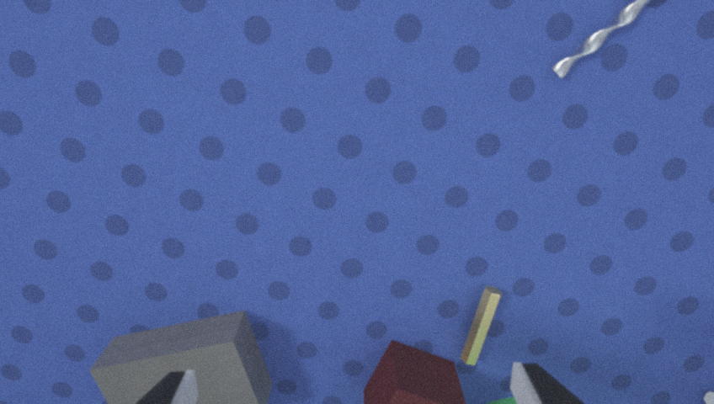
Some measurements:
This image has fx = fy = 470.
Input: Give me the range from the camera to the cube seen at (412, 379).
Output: Looks like 0.233 metres.
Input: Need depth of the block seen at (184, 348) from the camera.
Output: 0.230 metres from the camera.
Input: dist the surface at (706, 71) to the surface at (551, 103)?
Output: I'd say 0.067 metres.
